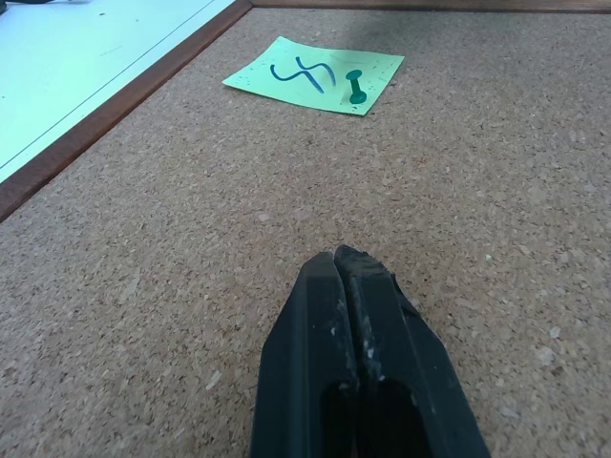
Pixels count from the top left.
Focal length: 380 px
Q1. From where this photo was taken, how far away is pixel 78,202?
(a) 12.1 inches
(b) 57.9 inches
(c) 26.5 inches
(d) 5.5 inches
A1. d

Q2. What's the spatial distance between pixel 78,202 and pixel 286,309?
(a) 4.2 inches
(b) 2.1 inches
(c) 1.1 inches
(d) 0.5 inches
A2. a

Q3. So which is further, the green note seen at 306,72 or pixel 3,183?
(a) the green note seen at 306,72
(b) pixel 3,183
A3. a

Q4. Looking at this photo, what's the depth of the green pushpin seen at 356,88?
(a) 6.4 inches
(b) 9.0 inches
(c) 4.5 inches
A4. a

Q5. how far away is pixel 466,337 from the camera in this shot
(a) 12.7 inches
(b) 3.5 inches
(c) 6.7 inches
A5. b

